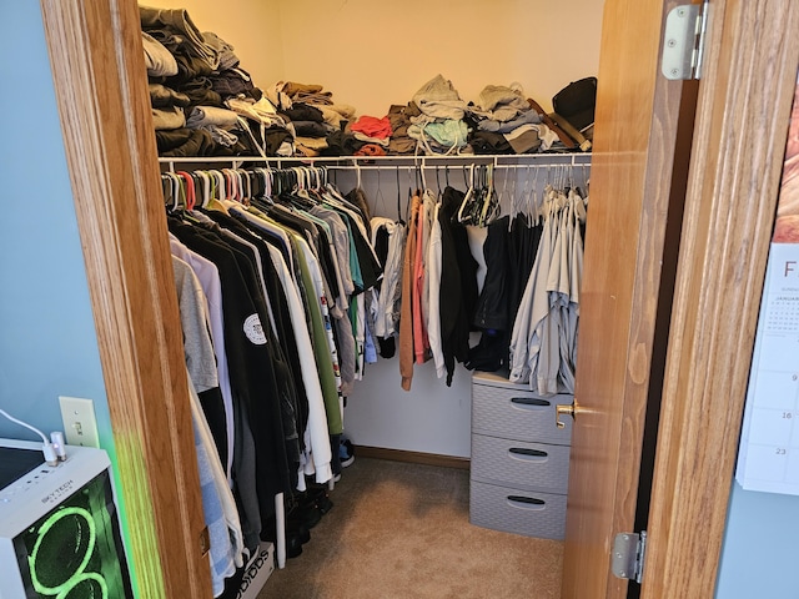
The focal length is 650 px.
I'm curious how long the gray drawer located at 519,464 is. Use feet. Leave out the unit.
1.4
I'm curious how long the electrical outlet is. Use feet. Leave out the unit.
0.3
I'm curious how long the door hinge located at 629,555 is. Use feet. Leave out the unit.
0.3
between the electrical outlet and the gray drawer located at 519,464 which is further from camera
gray drawer
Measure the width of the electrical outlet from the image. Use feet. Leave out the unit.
0.2
